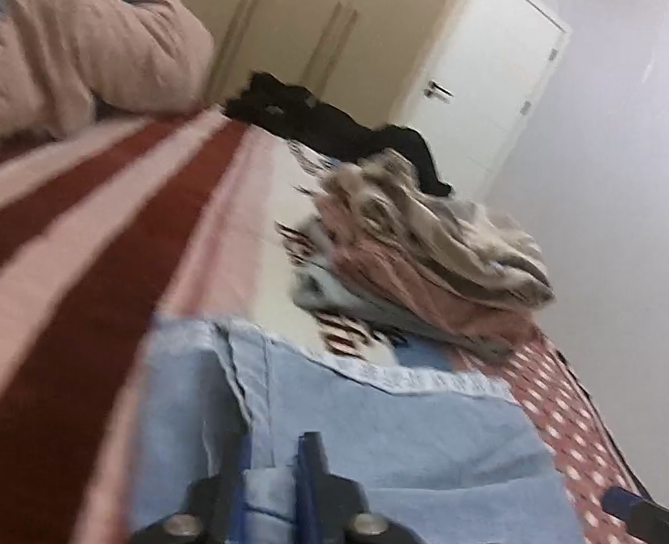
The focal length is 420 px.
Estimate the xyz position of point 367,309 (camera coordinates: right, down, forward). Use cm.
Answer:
(3.4, 3.8, 42.7)

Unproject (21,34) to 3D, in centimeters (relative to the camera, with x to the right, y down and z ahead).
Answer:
(-38.0, -33.5, 36.6)

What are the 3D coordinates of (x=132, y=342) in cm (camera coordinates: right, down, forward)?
(-13.5, 4.5, 25.5)

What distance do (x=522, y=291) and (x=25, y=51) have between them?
0.687m

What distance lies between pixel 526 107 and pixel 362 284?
2916 millimetres

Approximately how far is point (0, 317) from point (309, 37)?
1975 millimetres

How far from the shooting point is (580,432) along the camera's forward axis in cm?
44.2

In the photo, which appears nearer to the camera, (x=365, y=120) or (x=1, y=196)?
(x=1, y=196)

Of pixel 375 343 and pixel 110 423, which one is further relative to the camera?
pixel 375 343

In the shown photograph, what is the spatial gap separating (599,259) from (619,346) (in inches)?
18.83

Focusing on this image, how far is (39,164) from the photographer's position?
0.439 meters

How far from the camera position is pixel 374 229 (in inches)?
16.12

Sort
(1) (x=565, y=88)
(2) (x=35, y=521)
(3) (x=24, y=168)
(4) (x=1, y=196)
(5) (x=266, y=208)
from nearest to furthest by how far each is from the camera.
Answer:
1. (2) (x=35, y=521)
2. (4) (x=1, y=196)
3. (3) (x=24, y=168)
4. (5) (x=266, y=208)
5. (1) (x=565, y=88)

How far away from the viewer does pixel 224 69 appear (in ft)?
5.946

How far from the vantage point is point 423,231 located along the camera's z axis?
16.10 inches

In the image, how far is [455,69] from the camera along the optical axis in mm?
2491

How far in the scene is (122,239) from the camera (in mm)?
360

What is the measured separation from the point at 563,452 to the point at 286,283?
1.184 feet

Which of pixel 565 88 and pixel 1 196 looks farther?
pixel 565 88

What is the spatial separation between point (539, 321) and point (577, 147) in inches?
43.23

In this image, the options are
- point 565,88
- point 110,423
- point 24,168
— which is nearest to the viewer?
point 110,423

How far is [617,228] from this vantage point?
1.781 metres

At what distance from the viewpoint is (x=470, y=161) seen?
2.847 meters
